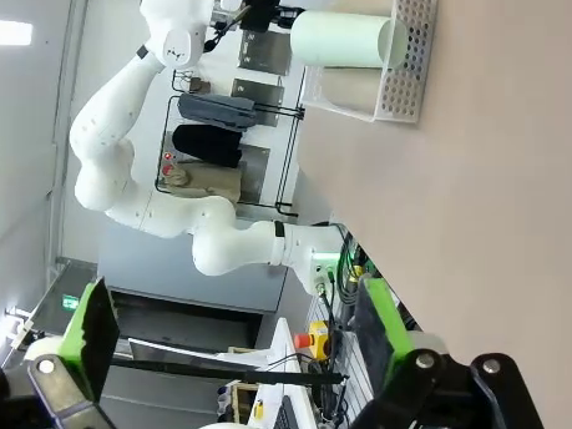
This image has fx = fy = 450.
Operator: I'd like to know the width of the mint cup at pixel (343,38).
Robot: About 7.3 centimeters.
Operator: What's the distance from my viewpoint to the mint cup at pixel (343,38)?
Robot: Around 56.8 centimeters.
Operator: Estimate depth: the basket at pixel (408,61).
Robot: 55.1 centimeters from the camera.
